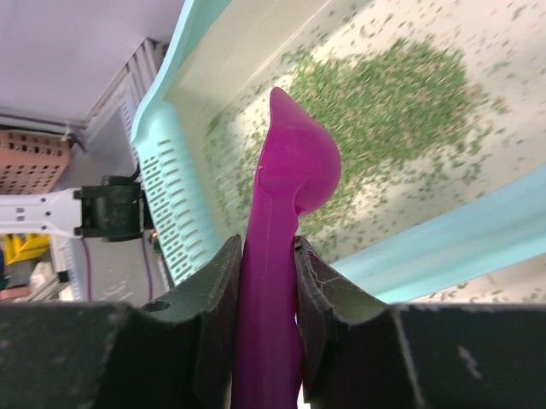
Can you estimate how far the surface at (245, 377) is from the surface at (255, 21), in centimeters? Number only.
36.9

I need to know: is the surface at (247, 248) nearer the camera than the surface at (355, 239) is?
Yes

camera to the surface at (397, 123) distance pls
Answer in centimeters. Number only.
32.6

In terms of distance to the camera, which is greater: the surface at (293, 356) or the surface at (102, 113)?
surface at (102, 113)

Work out how far the surface at (245, 377) is from the camera's viewpoint. Answer in centimeters. Number only.
9.6

Given 73 centimeters, is the surface at (255, 21) nearer the camera than that?
Yes

Distance, the surface at (102, 113) to the surface at (397, 123), in centimeters? Number only.
61.8

